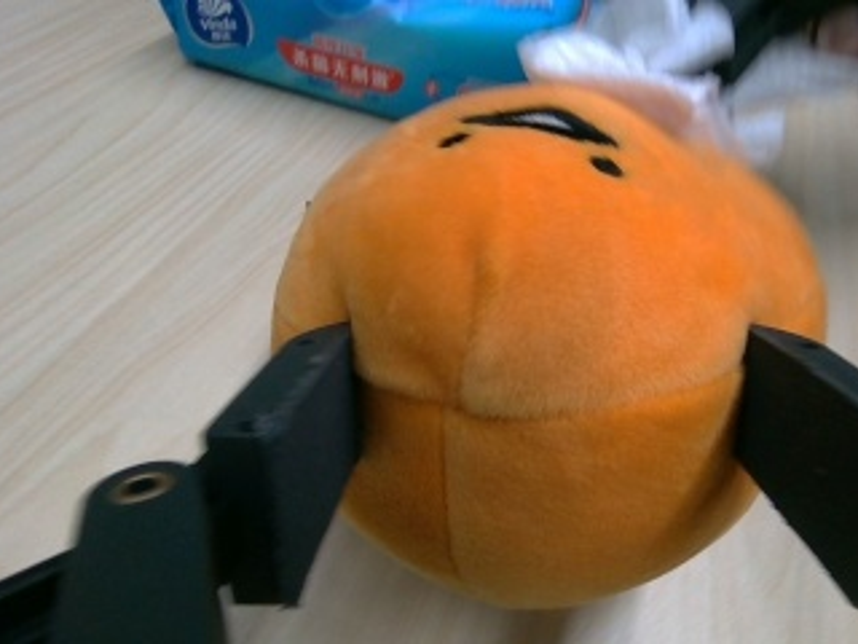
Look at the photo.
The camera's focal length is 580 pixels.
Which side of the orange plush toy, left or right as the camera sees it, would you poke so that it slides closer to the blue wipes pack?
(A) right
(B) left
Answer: (A)
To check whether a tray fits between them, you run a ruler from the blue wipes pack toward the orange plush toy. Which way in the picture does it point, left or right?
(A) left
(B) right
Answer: (B)
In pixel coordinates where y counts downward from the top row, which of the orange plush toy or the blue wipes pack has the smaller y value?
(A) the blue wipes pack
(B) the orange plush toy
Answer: (A)
